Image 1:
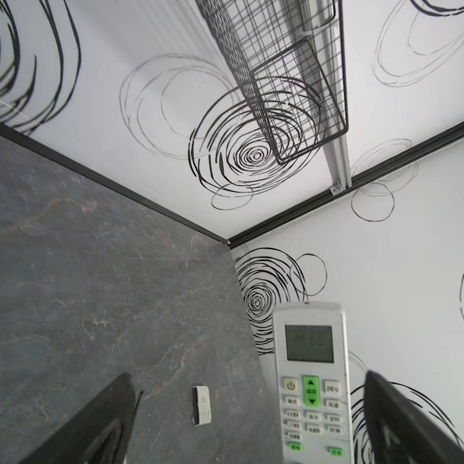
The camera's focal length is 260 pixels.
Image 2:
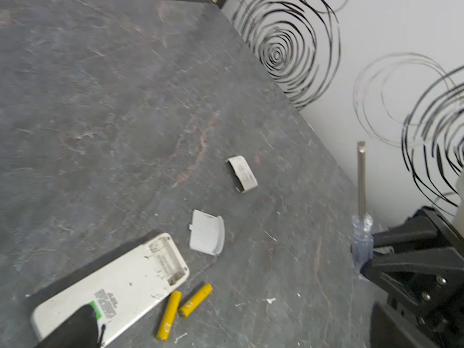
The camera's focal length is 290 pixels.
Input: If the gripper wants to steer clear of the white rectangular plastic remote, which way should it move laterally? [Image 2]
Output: right
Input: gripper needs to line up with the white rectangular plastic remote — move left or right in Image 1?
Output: right
